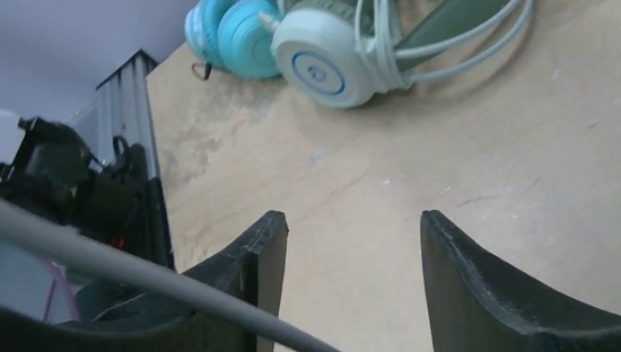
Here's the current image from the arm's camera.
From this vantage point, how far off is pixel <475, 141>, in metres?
Approximately 0.363 m
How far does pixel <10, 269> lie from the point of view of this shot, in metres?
Approximately 0.671 m
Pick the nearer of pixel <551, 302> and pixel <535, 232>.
Pixel <551, 302>
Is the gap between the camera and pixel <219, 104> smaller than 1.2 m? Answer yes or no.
Yes
